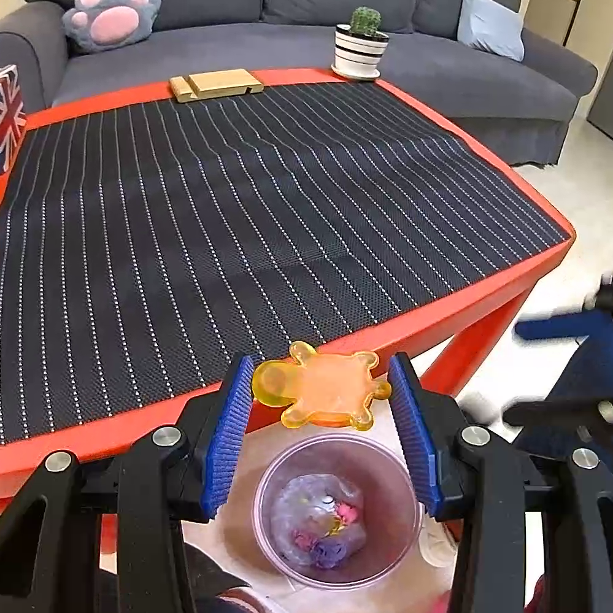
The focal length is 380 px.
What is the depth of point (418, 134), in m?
0.47
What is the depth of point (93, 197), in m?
0.30
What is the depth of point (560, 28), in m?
2.44
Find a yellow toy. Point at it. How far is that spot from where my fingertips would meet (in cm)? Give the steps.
Where the fingertips would meet: at (320, 370), depth ≈ 13.1 cm
Yellow toy: at (324, 389), depth ≈ 11.3 cm
Ahead = object depth - fingertip depth = 11.3 - 13.1 = -1.8 cm
Right of the fingertips ≈ 0.2 cm
Down from the fingertips ≈ 0.2 cm
Straight-line distance = √(ahead² + right² + down²) = √((-1.8)² + 0.2² + 0.2²) = 1.8 cm
